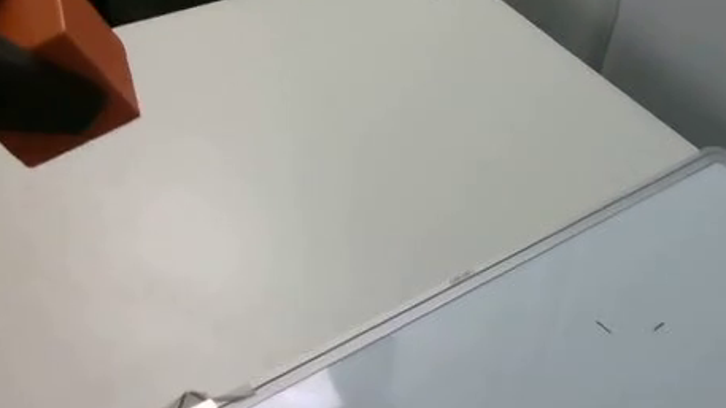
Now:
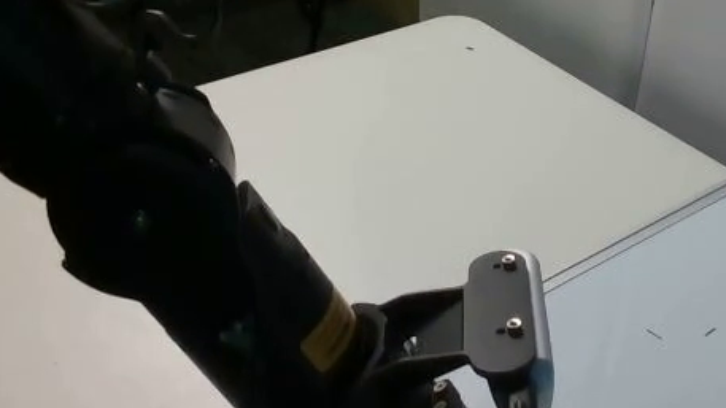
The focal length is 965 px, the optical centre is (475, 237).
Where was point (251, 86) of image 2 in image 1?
[204, 23]
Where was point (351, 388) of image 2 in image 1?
moved
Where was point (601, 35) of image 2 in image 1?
out of view
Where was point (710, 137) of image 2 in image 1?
[676, 106]
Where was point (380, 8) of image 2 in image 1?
out of view
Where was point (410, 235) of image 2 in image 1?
[364, 204]
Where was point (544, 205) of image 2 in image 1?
[502, 177]
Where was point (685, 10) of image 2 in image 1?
out of view
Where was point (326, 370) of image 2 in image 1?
moved
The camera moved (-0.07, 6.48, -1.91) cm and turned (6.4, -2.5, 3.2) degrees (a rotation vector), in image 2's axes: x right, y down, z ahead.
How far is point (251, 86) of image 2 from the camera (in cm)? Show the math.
In image 1: (204, 23)
Lens distortion: small
Without the rotation = (204, 23) rotated by (-6.4, 2.5, -3.2) degrees = (245, 149)
Shift in y = 149 - 86 = 63 px
Pixels from centre = 149 - 237 = -88 px
Depth = (focal length × move down - pixels from centre × move ahead) / shift = (965 × 6.48 - (-88) × (-1.91)) / 63 = (6253.2 - 168.08) / 63 = 6085.12 / 63 = 96.6 cm
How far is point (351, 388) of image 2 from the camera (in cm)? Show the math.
In image 1: it moved, so can't triangulate
Depth by eye ≈ 34.7 cm
